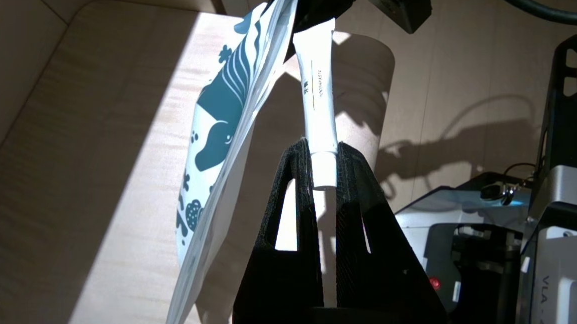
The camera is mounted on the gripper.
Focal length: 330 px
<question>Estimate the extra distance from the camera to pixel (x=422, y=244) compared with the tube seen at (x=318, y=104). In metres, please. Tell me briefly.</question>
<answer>About 0.619 m further away.</answer>
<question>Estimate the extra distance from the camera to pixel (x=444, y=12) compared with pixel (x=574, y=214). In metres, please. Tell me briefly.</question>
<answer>About 0.789 m further away.</answer>
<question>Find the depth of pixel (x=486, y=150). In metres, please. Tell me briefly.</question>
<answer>The camera is 1.036 m from pixel (x=486, y=150).</answer>
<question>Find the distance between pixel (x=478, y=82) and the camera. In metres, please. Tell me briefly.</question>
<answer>Roughly 1.110 m.</answer>
